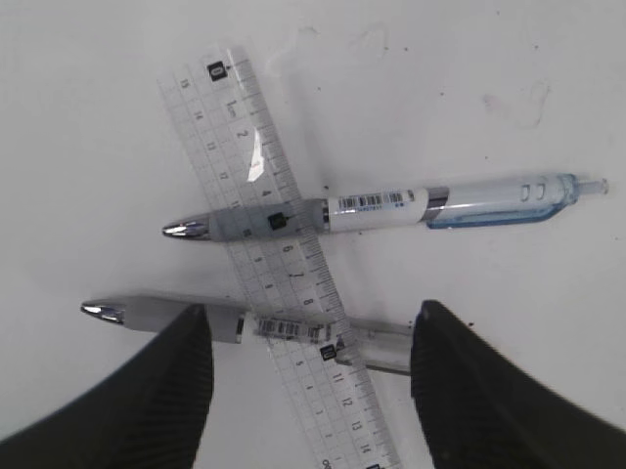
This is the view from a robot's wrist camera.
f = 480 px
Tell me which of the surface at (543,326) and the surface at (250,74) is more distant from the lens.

The surface at (543,326)

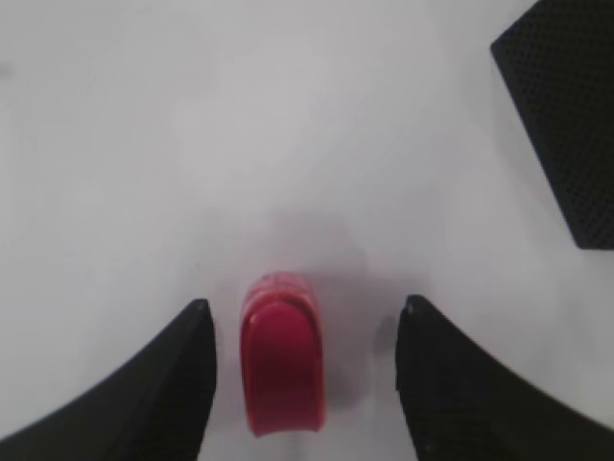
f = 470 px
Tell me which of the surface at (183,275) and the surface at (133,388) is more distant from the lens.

The surface at (183,275)

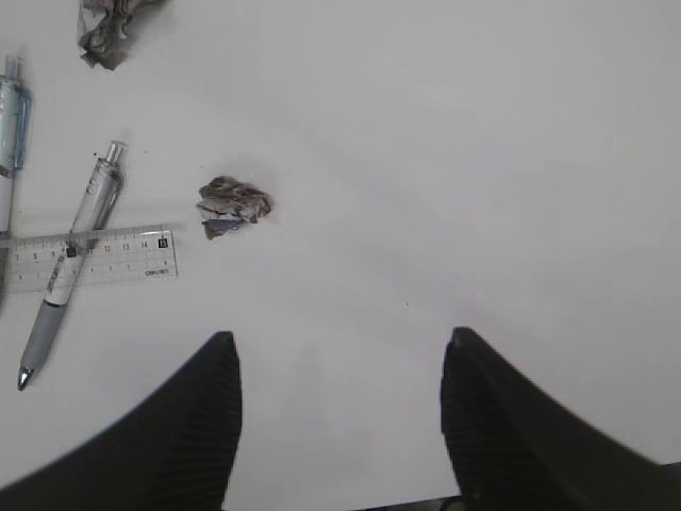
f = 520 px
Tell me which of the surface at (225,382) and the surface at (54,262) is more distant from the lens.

The surface at (54,262)

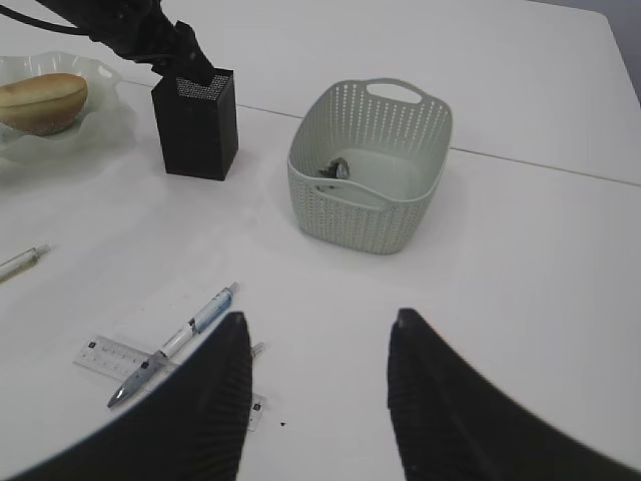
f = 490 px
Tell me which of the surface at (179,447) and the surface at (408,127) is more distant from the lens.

The surface at (408,127)

